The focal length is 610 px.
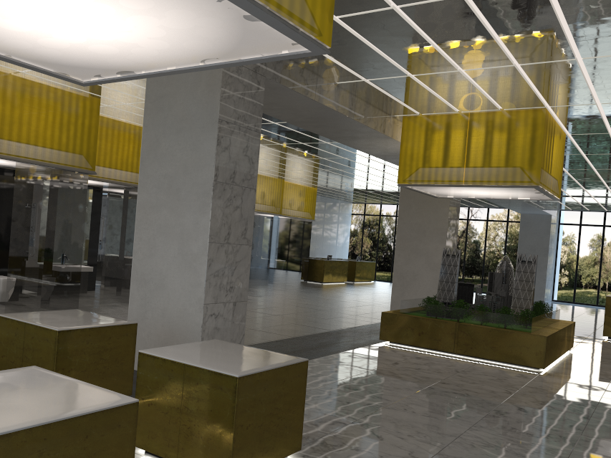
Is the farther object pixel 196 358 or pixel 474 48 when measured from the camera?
pixel 474 48

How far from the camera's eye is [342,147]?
22493 mm

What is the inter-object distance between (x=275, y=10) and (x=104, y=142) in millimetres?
14604

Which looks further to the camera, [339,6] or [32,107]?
[32,107]

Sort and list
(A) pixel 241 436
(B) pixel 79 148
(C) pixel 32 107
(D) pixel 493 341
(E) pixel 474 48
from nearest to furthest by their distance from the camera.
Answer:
(A) pixel 241 436, (E) pixel 474 48, (C) pixel 32 107, (B) pixel 79 148, (D) pixel 493 341

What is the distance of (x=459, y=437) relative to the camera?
363 inches

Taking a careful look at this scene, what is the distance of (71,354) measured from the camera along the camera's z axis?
731 cm

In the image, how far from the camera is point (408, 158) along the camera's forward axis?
1680 centimetres

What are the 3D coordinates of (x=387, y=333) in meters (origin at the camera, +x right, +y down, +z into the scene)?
(2.02, 2.73, 17.12)

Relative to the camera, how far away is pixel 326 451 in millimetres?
7675

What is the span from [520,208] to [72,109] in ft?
96.5

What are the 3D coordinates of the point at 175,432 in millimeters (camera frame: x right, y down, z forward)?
(-1324, 2119, 6224)

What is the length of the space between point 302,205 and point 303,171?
7549 mm

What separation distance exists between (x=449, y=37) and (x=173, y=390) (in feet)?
24.1

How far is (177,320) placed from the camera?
10034 millimetres

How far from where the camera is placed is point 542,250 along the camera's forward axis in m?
42.6

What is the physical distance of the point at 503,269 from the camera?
2011 centimetres

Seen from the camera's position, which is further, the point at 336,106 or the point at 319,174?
the point at 319,174

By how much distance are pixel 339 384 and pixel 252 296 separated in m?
15.3

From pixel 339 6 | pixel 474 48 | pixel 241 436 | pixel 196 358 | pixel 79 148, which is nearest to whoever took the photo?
pixel 241 436

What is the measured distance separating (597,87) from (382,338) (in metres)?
7.43

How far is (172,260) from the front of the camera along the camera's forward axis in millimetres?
10138

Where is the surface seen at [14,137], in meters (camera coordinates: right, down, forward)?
(-6.63, -2.18, 13.16)
